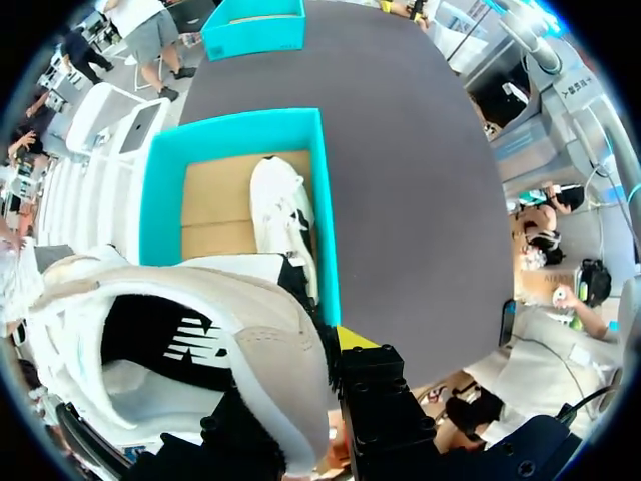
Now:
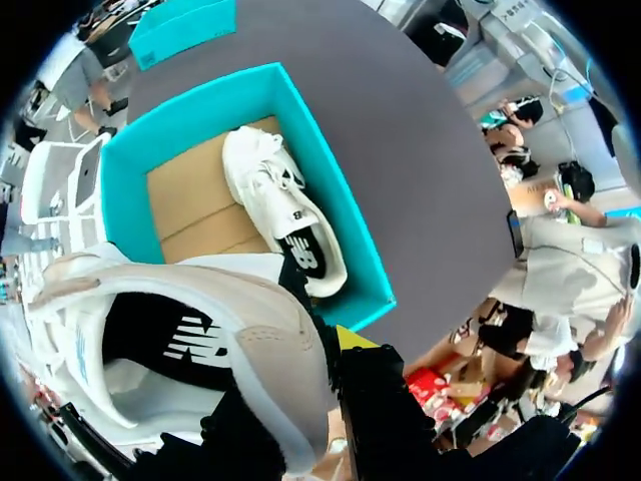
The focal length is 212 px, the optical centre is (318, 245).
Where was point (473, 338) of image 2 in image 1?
[440, 405]
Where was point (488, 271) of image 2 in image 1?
[463, 349]
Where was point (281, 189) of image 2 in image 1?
[285, 228]
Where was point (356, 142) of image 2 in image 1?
[374, 197]
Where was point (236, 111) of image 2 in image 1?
[275, 139]
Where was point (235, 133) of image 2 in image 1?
[267, 162]
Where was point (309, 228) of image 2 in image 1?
[302, 264]
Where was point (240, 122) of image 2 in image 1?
[278, 149]
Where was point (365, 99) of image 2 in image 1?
[399, 156]
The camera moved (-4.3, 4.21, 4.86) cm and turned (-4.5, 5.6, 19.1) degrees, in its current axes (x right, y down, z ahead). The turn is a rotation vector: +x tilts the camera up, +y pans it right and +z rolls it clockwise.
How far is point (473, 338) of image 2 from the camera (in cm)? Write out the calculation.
In image 1: (440, 405)
Lens distortion: too large to triangulate
Depth: about 133.4 cm
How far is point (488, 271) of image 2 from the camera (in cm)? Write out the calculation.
In image 1: (463, 349)
Lens distortion: too large to triangulate
Depth: about 44.6 cm
